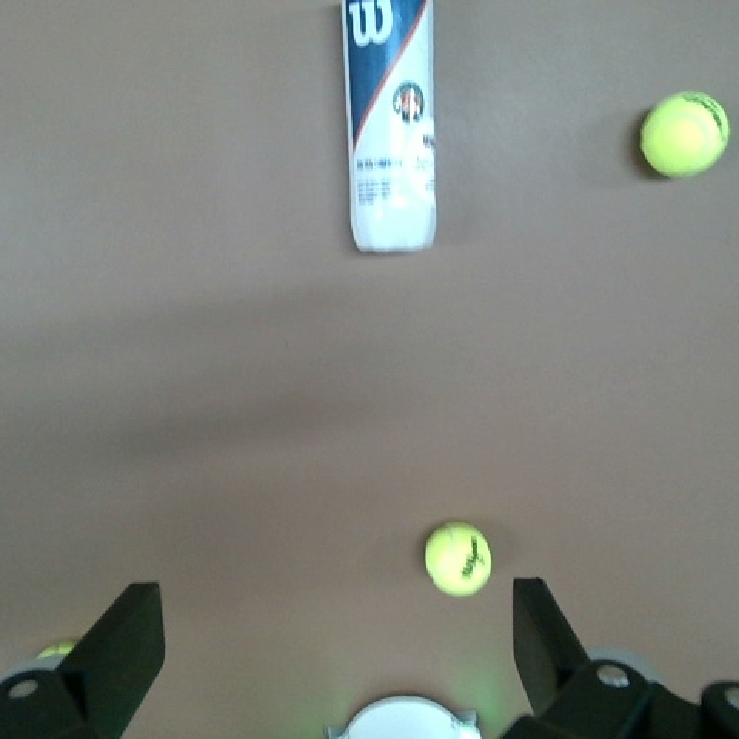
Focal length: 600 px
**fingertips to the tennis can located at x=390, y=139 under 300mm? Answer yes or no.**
No

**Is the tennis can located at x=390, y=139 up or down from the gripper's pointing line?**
Up

